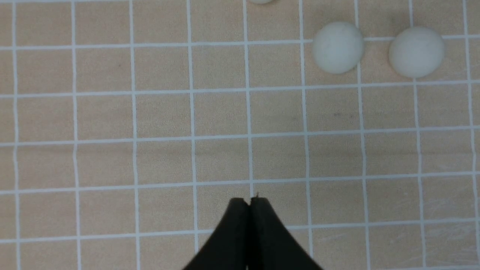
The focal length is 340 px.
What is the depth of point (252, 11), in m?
0.29
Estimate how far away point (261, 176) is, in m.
0.28
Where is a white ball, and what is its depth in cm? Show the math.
Location: (417, 47)
Opposite edges: (399, 34), (434, 70)
Apparent span = √((434 - 399)² + (70 - 34)²) = 50 px
Physical span ≈ 3.8 cm
Distance = focal length · physical span / apparent span = 340 · 3.8 / 50 = 25.8 cm
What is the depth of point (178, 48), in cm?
28.4
